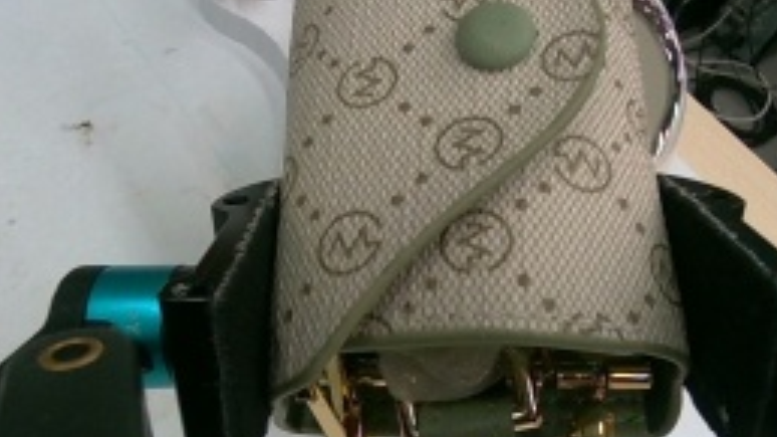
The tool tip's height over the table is 12.7 cm.
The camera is 22.2 cm above the table.
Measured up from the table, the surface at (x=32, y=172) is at 0.0 cm.
